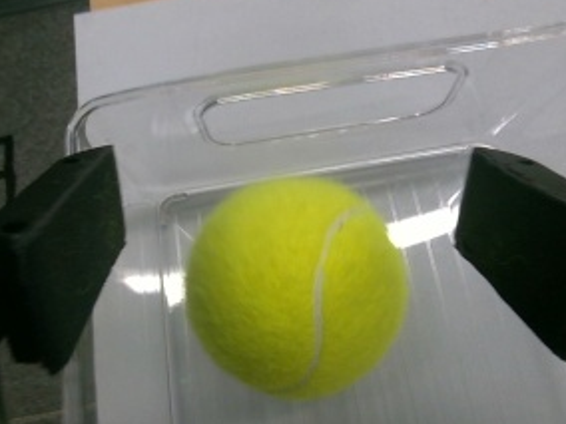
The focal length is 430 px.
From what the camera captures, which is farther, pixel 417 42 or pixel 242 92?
pixel 417 42

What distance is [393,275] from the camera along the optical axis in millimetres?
127

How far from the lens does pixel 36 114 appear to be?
0.977 metres

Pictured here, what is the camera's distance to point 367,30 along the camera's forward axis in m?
0.218

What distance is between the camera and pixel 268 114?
205 mm

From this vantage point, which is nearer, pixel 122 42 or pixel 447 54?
pixel 447 54

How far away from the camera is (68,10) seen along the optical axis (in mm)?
1063

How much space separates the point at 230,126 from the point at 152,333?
0.324ft

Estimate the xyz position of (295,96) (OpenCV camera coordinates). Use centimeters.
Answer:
(0.6, -5.5, 20.7)

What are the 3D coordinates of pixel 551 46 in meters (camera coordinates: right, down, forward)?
(0.082, -0.051, 0.135)

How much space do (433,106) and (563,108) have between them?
5.8 centimetres

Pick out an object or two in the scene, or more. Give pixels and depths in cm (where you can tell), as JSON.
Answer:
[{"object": "clear plastic tray", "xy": [319, 100]}, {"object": "yellow tennis ball", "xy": [295, 287], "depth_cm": 11.3}]

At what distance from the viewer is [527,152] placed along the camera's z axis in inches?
7.68

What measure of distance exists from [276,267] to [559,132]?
6.24 inches

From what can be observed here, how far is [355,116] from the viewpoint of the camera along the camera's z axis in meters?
0.203

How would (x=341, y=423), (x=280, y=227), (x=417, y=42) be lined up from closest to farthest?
(x=280, y=227) < (x=341, y=423) < (x=417, y=42)

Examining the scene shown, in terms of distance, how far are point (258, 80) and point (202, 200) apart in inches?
2.95

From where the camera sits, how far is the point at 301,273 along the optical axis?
11.3 cm
